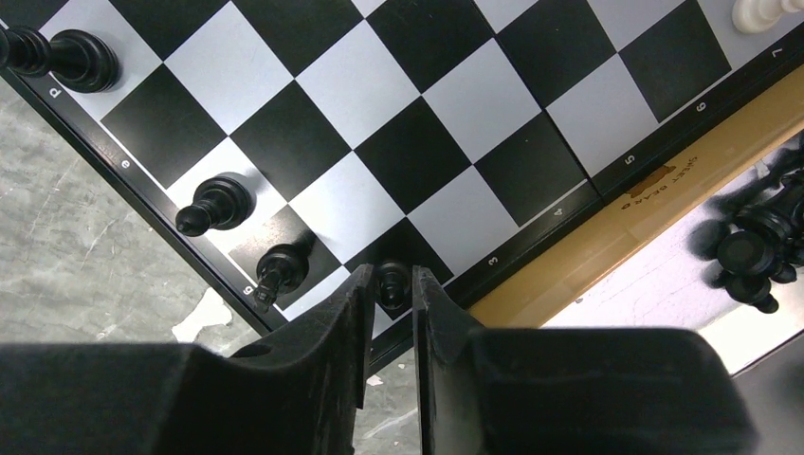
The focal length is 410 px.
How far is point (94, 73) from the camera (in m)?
0.132
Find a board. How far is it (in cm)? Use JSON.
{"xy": [433, 127], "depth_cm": 14.9}
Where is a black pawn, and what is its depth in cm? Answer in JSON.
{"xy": [76, 56], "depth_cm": 12.5}
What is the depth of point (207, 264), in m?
0.159
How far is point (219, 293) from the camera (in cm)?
16.4
